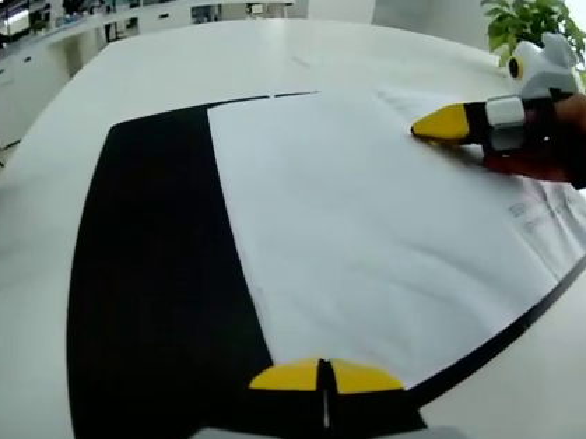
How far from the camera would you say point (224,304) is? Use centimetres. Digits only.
14.0
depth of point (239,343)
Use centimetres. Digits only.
12.7
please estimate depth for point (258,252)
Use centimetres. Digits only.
16.3
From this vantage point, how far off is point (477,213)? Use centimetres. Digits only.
18.7
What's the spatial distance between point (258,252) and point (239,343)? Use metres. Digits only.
0.053
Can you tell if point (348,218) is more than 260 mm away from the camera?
No
